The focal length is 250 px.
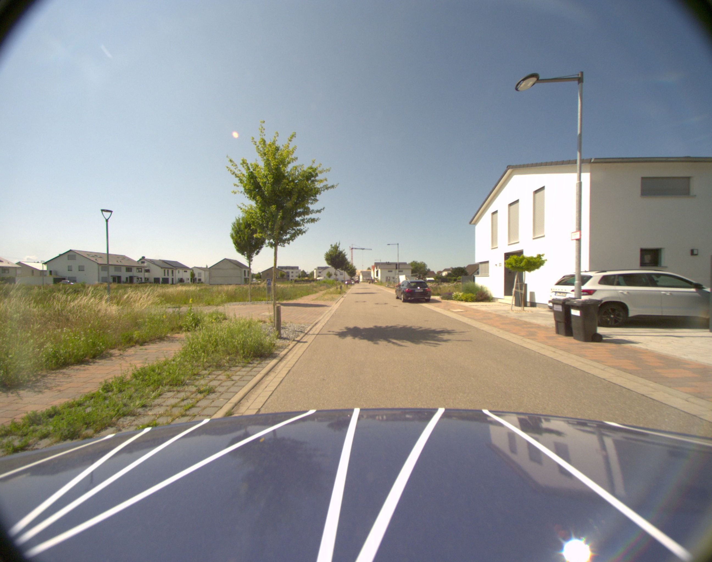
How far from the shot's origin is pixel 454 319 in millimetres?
10029

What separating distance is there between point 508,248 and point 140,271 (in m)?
97.3

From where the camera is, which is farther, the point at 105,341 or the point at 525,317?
the point at 525,317

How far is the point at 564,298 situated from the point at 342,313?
870cm

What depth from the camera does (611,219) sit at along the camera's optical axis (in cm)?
909

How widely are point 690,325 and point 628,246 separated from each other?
3.01 meters

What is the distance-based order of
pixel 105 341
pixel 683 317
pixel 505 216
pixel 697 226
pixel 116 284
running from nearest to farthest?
pixel 105 341
pixel 683 317
pixel 697 226
pixel 505 216
pixel 116 284

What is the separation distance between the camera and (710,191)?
9.06 metres

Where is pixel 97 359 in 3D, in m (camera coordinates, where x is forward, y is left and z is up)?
(4.69, 4.88, -1.43)

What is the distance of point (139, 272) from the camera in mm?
76034

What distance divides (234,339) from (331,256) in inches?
917

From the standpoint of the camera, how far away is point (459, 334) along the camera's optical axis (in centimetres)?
731

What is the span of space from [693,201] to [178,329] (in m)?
18.1

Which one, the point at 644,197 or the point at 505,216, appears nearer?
the point at 644,197

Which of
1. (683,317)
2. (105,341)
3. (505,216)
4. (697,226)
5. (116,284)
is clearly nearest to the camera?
(105,341)

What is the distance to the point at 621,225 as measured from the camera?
9105 mm

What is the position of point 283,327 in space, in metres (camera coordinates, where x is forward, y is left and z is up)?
(8.70, 2.56, -1.52)

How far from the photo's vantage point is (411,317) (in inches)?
426

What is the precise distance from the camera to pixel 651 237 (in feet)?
29.8

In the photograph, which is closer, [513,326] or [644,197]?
[513,326]

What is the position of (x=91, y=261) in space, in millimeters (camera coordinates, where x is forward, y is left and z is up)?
(64142, 68086, 5827)

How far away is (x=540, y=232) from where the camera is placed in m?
11.8

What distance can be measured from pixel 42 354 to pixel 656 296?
523 inches
